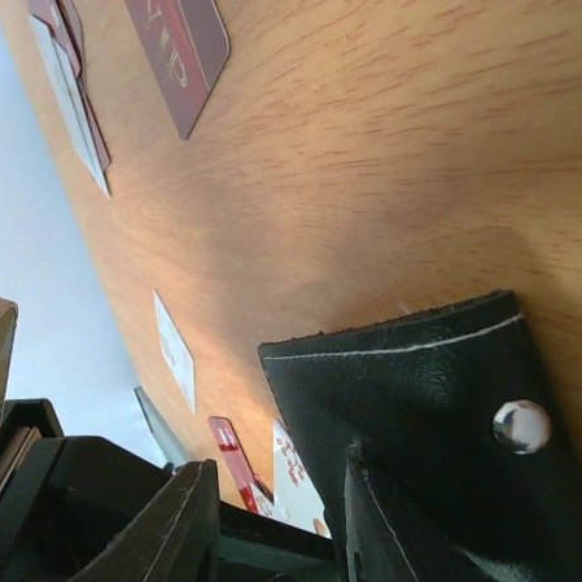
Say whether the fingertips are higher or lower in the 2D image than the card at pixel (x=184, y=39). Lower.
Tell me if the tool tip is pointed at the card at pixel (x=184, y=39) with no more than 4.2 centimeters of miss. No.
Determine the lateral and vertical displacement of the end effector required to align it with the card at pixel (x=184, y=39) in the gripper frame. Left by 3 centimeters, up by 8 centimeters.
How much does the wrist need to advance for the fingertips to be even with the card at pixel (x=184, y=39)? About 7 centimeters.
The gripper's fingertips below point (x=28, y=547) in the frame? No.
